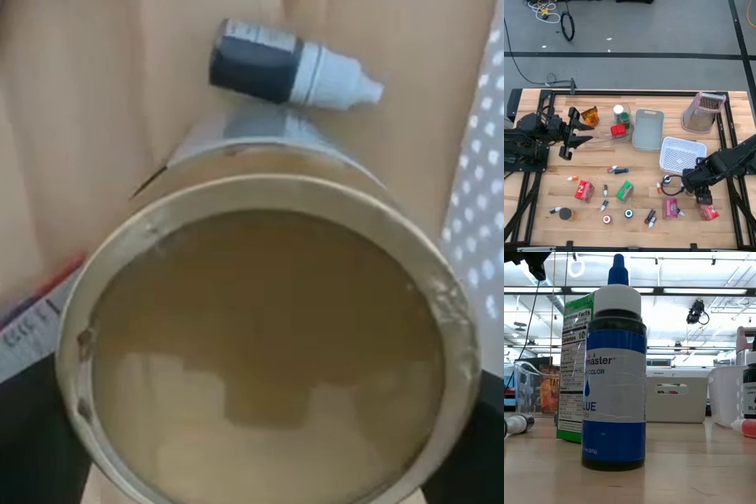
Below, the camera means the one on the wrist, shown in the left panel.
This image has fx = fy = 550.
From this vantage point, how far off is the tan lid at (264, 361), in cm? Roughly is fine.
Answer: Roughly 8cm.
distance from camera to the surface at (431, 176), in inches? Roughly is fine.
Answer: It's 7in away.
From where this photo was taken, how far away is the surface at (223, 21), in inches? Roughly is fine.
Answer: 6in, roughly.
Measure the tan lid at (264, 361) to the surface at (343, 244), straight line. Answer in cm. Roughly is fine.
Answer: Just about 2cm.
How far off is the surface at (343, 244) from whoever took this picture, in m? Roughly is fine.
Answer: 0.07m from the camera.
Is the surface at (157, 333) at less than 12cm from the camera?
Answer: yes
